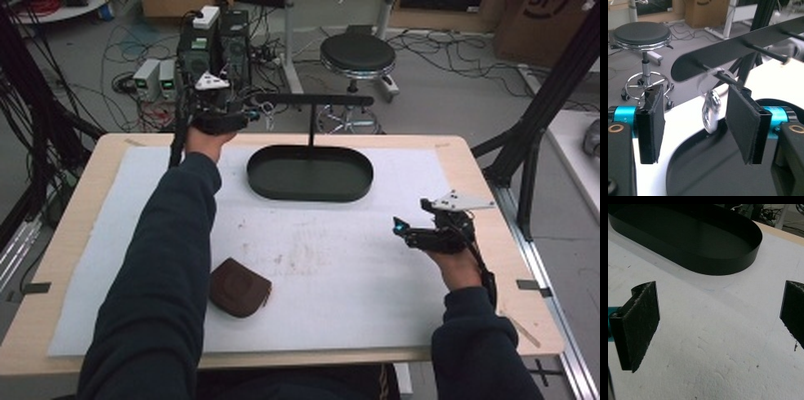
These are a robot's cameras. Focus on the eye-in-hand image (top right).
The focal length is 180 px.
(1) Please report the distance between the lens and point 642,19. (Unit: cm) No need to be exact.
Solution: 225 centimetres, roughly.
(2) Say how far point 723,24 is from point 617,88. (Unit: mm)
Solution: That's roughly 1834 millimetres.
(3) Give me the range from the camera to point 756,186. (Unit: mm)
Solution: I'd estimate 264 millimetres.
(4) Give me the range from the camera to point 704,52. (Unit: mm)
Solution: It's 142 millimetres away.
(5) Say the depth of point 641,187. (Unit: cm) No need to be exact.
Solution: 23 centimetres or so.
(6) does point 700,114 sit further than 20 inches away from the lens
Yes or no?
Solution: No.
